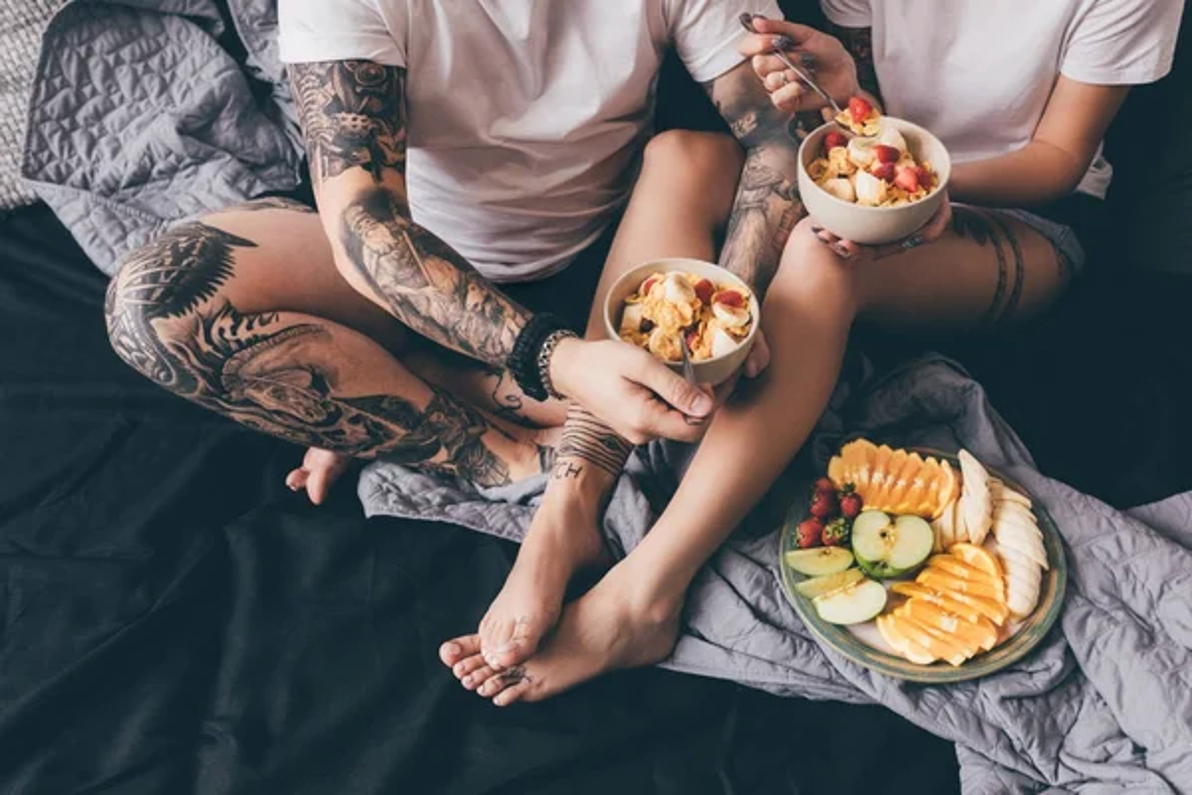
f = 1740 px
Guess the length of the bowl of cereal seen at (686, 315).
(A) 0.26 m
(B) 0.08 m
(C) 0.14 m
Answer: (C)
How far off is the bowl of cereal seen at (686, 315) from whoever took this picture?
(A) 1.01 m
(B) 1.55 m
Answer: (B)
Test: the green plate seen at (938, 668) width greater than 0.2 m?
(A) Yes
(B) No
Answer: (A)
